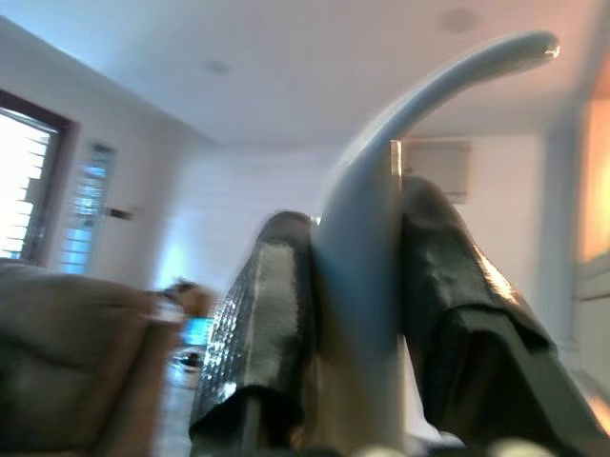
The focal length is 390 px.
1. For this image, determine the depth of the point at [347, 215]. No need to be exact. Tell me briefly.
The point at [347, 215] sits about 71 millimetres away.
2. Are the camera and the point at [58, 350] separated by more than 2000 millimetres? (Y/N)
N
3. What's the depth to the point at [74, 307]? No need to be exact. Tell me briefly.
That's 880 millimetres.
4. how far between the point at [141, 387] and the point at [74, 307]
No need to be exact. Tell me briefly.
238 millimetres or so.
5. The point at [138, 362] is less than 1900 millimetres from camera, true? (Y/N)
Y
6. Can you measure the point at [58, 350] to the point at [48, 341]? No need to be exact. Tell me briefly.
roughly 39 millimetres
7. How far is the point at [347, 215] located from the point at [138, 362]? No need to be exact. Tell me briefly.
It's about 931 millimetres.
